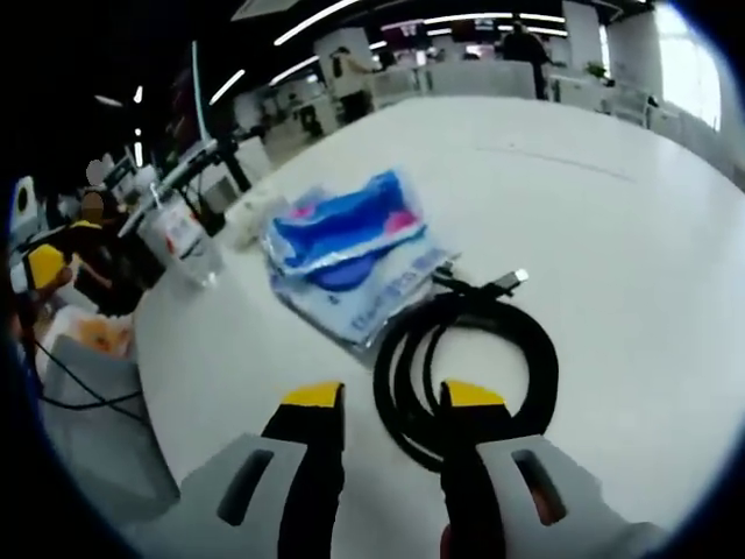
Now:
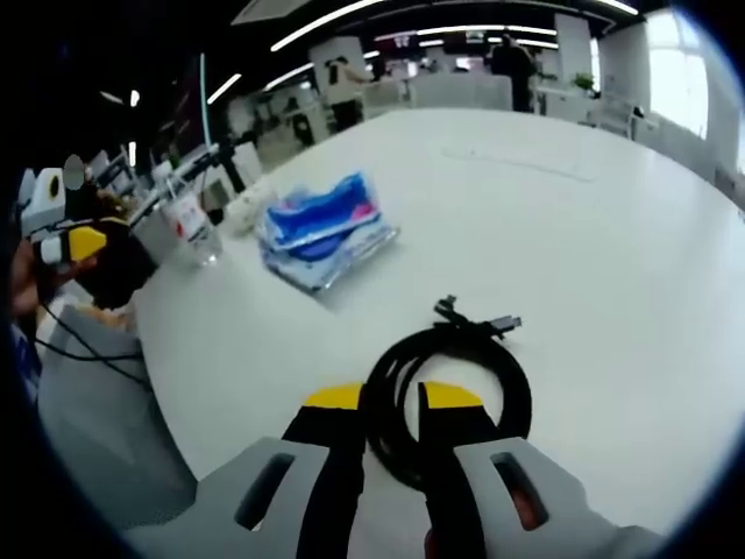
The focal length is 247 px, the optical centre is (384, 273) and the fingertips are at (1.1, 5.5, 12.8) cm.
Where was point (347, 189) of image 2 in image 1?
[378, 191]
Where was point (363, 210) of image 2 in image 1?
[401, 220]
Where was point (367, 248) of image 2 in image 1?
[418, 284]
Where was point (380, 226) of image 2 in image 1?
[429, 247]
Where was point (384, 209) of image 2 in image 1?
[428, 219]
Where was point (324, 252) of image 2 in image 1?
[352, 279]
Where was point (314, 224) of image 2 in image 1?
[337, 238]
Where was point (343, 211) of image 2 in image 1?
[374, 221]
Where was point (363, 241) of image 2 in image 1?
[410, 270]
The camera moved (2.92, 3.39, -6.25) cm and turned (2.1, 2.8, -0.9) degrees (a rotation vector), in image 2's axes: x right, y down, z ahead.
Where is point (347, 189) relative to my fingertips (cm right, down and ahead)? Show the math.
Same point in image 1: (378, 191)
Lens distortion: too large to triangulate
Depth ~ 28.3 cm
Right of the camera ~ -4.5 cm
Down from the camera ~ -10.1 cm
Offset = (right, down, depth) - fingertips = (-4.5, -10.1, 28.3) - (1.1, 5.5, 12.8) = (-5.6, -15.6, 15.5) cm
Would the fingertips close on that exact spot? no
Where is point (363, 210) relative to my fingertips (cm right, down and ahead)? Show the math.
Same point in image 1: (401, 220)
Lens distortion: small
Without the rotation = (401, 220) rotated by (-2.1, -2.8, 0.9) degrees = (390, 230)
Shift in x = 390 - 363 = 27 px
Pixels from centre = 390 - 384 = 6 px
Depth = (focal length * move right - pixels from centre * move ahead) / shift = (247 * 2.92 - 6 * (-6.25)) / 27 = (721.24 - (-37.5)) / 27 = 758.74 / 27 = 28.1 cm
Right of the camera ~ -2.5 cm
Down from the camera ~ -7.3 cm
Offset = (right, down, depth) - fingertips = (-2.5, -7.3, 28.1) - (1.1, 5.5, 12.8) = (-3.6, -12.8, 15.3) cm
Would the fingertips close on that exact spot? no
